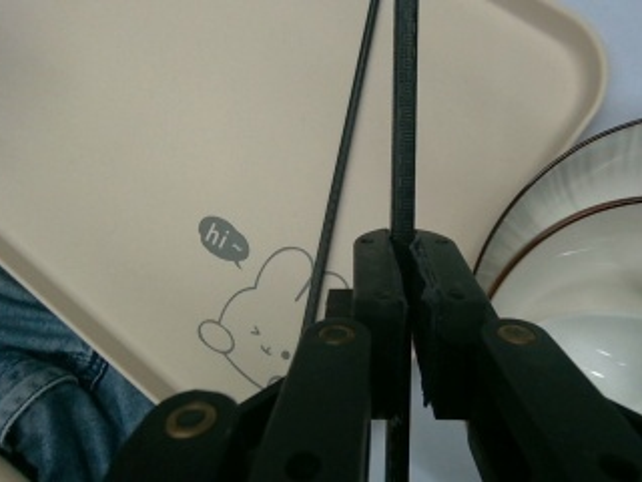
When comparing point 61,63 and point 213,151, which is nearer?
point 213,151

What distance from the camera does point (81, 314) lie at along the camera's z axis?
0.249 meters

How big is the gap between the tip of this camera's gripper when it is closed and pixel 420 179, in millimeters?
105

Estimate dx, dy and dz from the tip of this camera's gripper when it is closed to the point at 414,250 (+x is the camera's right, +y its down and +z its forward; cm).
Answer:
(0.1, -0.4, -1.7)

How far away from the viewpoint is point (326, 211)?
0.217m

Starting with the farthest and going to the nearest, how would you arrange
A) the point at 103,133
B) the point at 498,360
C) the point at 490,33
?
1. the point at 103,133
2. the point at 490,33
3. the point at 498,360

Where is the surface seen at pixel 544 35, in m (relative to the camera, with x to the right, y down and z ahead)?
(0.104, -0.095, 0.192)

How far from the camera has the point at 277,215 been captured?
8.88 inches

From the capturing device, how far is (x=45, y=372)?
1.063ft

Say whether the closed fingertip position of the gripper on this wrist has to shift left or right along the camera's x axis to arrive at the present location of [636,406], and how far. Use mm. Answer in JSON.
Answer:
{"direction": "right", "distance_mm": 95}

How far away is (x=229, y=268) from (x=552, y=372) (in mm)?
191

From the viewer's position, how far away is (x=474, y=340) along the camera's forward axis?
0.070 meters

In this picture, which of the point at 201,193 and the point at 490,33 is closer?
the point at 490,33

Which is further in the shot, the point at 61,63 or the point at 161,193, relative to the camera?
the point at 61,63

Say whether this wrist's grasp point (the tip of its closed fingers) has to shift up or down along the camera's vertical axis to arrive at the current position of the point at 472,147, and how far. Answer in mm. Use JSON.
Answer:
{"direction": "up", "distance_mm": 50}

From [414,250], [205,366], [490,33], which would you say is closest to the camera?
[414,250]

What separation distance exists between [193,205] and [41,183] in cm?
9.9

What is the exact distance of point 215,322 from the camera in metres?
0.232

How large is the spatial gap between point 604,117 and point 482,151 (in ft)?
0.184

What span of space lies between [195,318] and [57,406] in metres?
0.165

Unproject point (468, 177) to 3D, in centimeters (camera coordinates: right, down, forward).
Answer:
(7.0, -3.0, 20.0)

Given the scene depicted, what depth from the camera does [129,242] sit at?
24.8cm

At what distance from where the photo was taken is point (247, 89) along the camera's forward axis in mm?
233

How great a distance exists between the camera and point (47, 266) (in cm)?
26.2

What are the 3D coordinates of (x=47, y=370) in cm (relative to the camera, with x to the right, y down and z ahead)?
(-19.3, 9.2, 32.7)

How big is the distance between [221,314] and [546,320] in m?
0.155

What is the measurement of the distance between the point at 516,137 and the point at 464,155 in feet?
0.082
